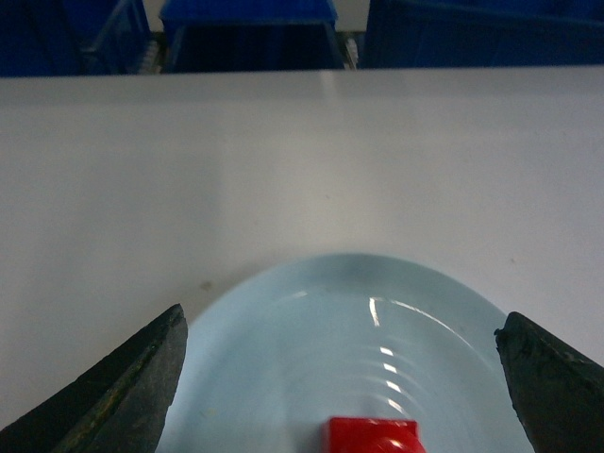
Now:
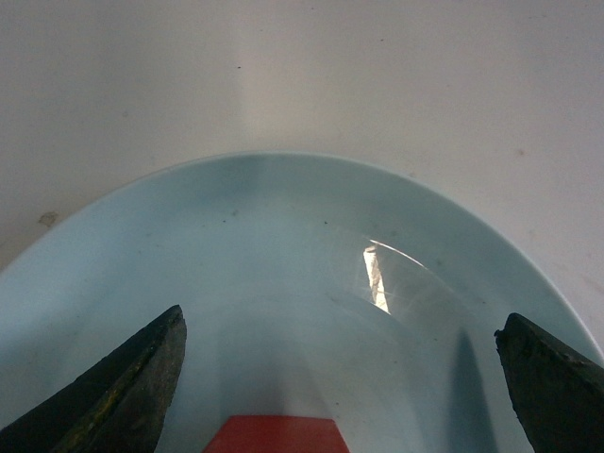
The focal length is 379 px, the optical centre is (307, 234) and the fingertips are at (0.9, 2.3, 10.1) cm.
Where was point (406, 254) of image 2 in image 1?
[441, 322]
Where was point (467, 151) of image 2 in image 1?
[478, 259]
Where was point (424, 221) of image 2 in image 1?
[452, 300]
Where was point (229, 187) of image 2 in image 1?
[329, 272]
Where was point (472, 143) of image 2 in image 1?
[481, 254]
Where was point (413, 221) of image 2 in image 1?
[445, 300]
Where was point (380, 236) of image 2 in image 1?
[424, 309]
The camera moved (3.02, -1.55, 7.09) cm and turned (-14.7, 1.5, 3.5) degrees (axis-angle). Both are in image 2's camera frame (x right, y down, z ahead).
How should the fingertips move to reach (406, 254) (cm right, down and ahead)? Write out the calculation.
In image 1: (441, 322)
Lens distortion: small
Without the rotation = (441, 322) rotated by (14.7, -1.5, -3.5) degrees = (429, 215)
Disparity in y = 215 - 254 = -39 px
Pixels from centre = 215 - 234 = -19 px
Depth = (focal length × move down - pixels from centre × move ahead) / disparity = (379 × (-1.55) - (-19) × 7.09) / (-39) = (-587.45 - (-134.71)) / (-39) = -452.74 / (-39) = 11.6 cm
Right of the camera = (x - centre x) × depth / focal length = (406 - 307) × 11.6 / 379 = 3.0 cm
Down from the camera = (y - centre y) × depth / focal length = (254 - 234) × 11.6 / 379 = 0.6 cm
From the fingertips = (right, down, depth) - fingertips = (3.0, 0.6, 11.6) - (0.9, 2.3, 10.1) = (2.1, -1.7, 1.5) cm
Would closing now pinch that exact spot? no
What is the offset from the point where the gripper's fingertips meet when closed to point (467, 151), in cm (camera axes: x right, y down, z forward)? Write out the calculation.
In image 1: (478, 259)
Lens distortion: small
Without the rotation = (478, 259) rotated by (14.7, -1.5, -3.5) degrees = (468, 151)
Disparity in x = 468 - 467 = 1 px, too small to triangulate
Depth ≈ 14.3 cm
Right of the camera = (x - centre x) × depth / focal length = (467 - 307) × 14.3 / 379 = 6.0 cm
Down from the camera = (y - centre y) × depth / focal length = (151 - 234) × 14.3 / 379 = -3.1 cm
From the fingertips = (right, down, depth) - fingertips = (6.0, -3.1, 14.3) - (0.9, 2.3, 10.1) = (5.1, -5.4, 4.2) cm
Would closing now pinch that exact spot? no
